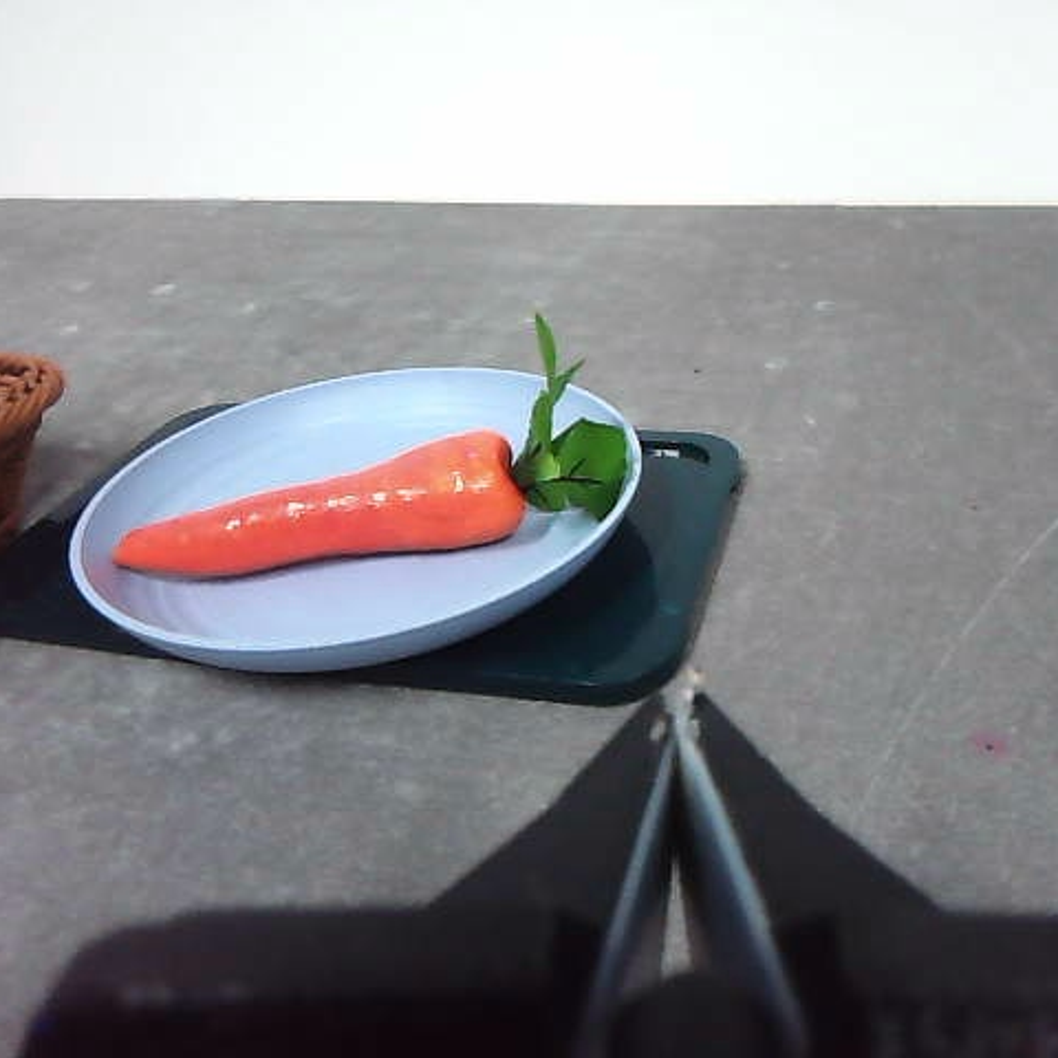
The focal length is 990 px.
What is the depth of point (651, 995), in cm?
10.2
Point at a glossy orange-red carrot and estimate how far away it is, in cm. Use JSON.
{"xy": [446, 494], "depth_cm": 34.6}
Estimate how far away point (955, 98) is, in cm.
67.1
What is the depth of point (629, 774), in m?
0.103
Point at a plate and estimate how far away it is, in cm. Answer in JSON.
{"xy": [329, 616], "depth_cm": 33.7}
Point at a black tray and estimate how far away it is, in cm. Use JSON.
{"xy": [602, 640], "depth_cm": 32.1}
